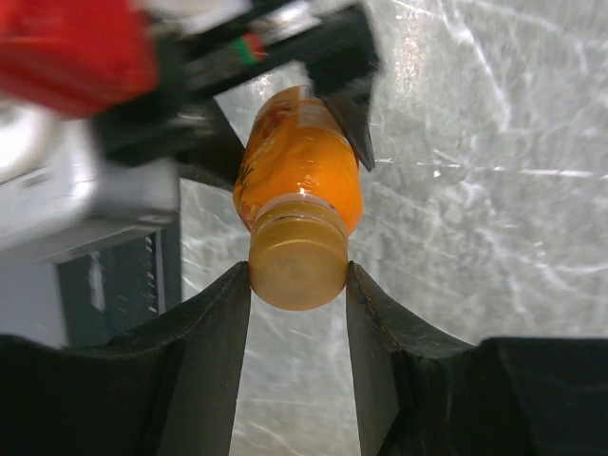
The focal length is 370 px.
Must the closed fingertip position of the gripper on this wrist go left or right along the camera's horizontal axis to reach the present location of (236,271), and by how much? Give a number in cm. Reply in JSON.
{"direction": "left", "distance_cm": 2.1}

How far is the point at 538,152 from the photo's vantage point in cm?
33.9

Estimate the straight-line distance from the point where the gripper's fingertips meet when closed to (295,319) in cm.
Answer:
27.2

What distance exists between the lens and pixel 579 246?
1.165 ft

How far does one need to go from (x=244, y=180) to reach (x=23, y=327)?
1.478ft

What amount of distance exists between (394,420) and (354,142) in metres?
0.134

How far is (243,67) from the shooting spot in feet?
0.343

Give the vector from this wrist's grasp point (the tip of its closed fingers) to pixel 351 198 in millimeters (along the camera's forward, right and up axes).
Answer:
(18, 23, 31)

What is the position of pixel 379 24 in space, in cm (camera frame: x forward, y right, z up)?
(32.7, 6.0, 17.8)

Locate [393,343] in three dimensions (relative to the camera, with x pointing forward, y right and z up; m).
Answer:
(0.072, 0.016, -0.023)

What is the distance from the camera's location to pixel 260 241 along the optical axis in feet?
0.455

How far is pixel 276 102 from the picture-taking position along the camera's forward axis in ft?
0.650

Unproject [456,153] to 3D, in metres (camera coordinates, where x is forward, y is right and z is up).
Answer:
(0.347, 0.135, 0.067)

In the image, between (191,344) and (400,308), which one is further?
(400,308)

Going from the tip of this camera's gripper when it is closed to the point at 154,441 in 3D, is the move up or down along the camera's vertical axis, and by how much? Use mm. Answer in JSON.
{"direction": "down", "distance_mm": 18}

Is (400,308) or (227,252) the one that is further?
(227,252)

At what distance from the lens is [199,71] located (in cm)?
10.7

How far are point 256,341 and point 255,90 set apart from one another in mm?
267

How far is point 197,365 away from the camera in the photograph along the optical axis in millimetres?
74

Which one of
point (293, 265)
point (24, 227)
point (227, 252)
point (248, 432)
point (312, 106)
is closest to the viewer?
point (24, 227)

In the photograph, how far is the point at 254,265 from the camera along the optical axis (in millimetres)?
140

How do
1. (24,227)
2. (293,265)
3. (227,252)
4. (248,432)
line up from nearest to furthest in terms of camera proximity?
(24,227)
(293,265)
(227,252)
(248,432)

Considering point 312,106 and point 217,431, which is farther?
point 312,106

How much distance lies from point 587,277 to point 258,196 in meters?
0.359

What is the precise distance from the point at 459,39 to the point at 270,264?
293 mm

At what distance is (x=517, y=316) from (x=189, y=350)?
1.292 feet

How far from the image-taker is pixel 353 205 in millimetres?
169
